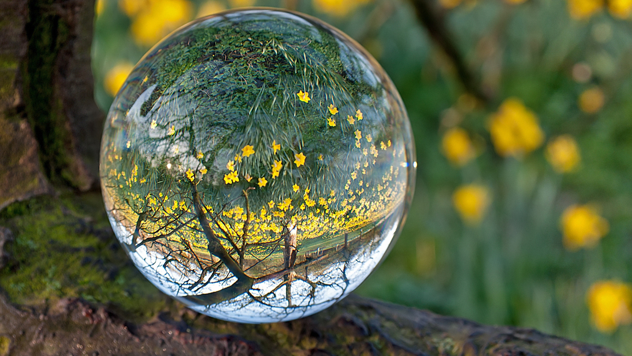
Ignore everything else; how wide is the crystal ball seen at [256, 165], in centimetres? Just the number.
Answer: 7.9
what is distance of the crystal ball seen at [256, 165] to the camera
(Unit: centimetres) Just the number.
Answer: 16.3
